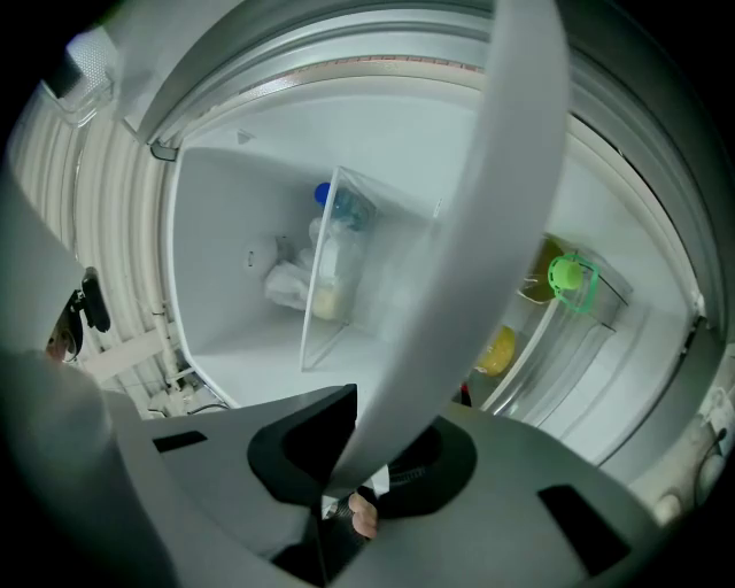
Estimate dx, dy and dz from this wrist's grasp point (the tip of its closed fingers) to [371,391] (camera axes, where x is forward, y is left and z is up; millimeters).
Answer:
(268, -16, -169)

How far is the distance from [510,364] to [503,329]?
64 millimetres

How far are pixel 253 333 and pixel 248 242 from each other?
241 mm

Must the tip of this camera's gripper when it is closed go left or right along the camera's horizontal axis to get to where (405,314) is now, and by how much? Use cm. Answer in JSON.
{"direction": "right", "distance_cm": 13.0}

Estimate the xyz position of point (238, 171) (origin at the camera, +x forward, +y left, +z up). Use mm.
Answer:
(247, 250, 241)

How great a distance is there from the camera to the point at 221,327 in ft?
1.120

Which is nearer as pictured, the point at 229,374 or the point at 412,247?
the point at 229,374

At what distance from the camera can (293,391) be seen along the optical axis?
312 mm

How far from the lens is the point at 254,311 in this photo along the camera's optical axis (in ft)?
1.408

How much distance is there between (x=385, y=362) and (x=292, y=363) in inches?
10.08

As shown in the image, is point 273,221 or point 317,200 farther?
point 273,221

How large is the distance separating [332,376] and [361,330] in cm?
23.8

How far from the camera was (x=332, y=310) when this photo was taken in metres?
0.444

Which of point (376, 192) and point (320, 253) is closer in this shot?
point (320, 253)

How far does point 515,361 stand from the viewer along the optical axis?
0.763 ft

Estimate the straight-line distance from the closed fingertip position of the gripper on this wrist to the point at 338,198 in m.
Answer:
0.307

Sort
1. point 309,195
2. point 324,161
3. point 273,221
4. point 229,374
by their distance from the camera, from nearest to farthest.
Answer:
point 324,161
point 229,374
point 273,221
point 309,195

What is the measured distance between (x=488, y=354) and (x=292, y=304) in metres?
0.461

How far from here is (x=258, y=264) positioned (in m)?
0.388

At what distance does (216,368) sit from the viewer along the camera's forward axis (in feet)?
0.933

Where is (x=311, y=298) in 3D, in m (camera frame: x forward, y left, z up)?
(0.302, 0.100, -0.004)

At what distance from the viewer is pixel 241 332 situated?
1.312 ft

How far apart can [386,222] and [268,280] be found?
1.214ft

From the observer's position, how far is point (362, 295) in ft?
1.897

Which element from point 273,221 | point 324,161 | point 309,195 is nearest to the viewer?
point 324,161

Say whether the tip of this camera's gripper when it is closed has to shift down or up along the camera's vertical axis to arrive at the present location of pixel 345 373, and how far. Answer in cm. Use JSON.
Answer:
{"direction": "down", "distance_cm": 13.8}

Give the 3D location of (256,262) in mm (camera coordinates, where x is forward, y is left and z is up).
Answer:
(381, 272, 82)
